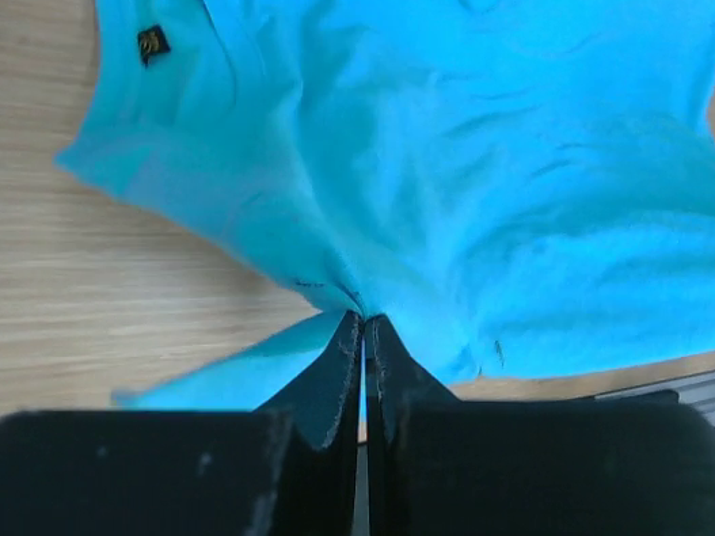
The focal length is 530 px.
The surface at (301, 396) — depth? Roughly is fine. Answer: around 0.09 m
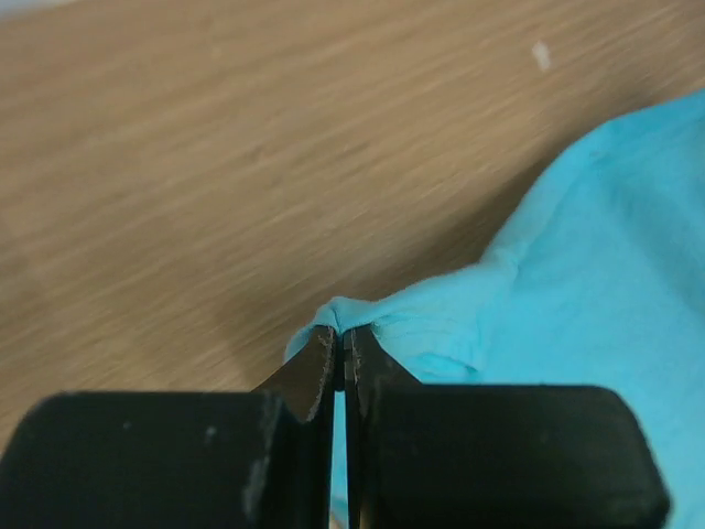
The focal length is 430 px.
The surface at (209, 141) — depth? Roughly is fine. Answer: around 0.35 m
